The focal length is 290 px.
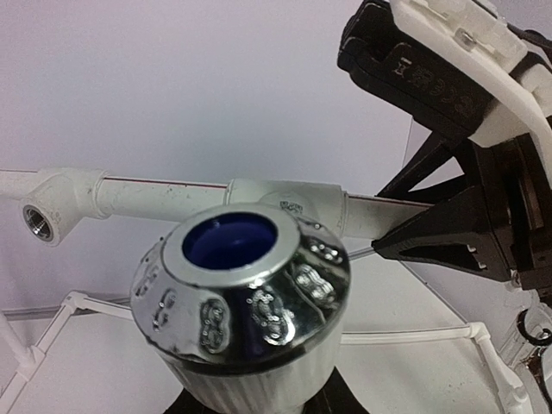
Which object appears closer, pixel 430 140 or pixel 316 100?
pixel 430 140

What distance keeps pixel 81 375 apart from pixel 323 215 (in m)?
0.533

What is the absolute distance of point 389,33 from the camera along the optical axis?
0.069 metres

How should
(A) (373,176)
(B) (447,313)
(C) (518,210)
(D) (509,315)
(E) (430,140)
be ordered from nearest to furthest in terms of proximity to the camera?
(C) (518,210)
(E) (430,140)
(D) (509,315)
(B) (447,313)
(A) (373,176)

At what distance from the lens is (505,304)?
0.448 metres

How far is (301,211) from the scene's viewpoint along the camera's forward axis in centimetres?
14.7

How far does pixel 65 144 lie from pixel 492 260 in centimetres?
57.3

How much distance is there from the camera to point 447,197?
0.149m

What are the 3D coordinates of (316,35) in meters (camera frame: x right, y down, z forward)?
(0.089, -0.315, 0.493)

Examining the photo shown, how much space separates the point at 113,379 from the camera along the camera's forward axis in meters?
0.398

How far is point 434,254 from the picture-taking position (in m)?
0.144

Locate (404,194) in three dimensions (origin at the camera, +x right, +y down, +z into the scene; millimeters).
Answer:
(81, -4, 164)

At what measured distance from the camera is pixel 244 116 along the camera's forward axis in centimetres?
52.3

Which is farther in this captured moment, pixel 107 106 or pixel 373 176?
pixel 373 176

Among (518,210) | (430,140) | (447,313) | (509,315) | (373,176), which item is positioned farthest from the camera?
(373,176)

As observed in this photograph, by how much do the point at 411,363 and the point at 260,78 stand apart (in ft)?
1.972

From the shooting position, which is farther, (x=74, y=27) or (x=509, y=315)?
(x=509, y=315)

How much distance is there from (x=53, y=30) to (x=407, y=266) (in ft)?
3.043

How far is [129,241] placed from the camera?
549 mm

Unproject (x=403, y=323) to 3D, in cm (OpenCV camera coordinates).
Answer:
(28.4, 25.6, 54.1)

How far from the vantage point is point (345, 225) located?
154 millimetres

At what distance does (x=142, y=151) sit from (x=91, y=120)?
0.109 metres

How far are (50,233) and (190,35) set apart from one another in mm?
403
